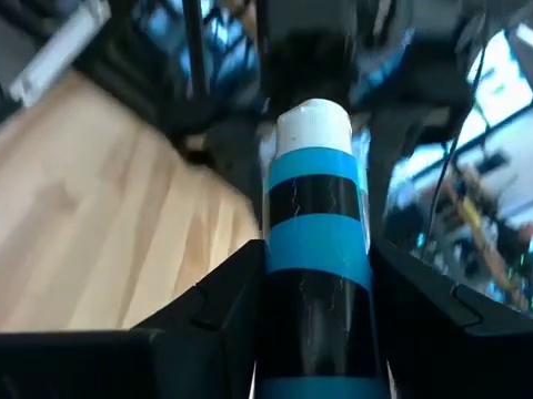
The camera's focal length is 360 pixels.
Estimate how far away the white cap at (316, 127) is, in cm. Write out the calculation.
True size: about 2.3 cm
Endpoints: (277, 129), (350, 126)
Size in the image = sqrt((350 - 277)^2 + (129 - 126)^2) = 73 px
Distance from the camera = focal length * true size / size in the image = 360 * 2.3 / 73 = 11.3 cm
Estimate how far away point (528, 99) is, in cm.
365.7
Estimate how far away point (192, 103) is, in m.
0.22
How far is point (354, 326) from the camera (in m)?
0.08
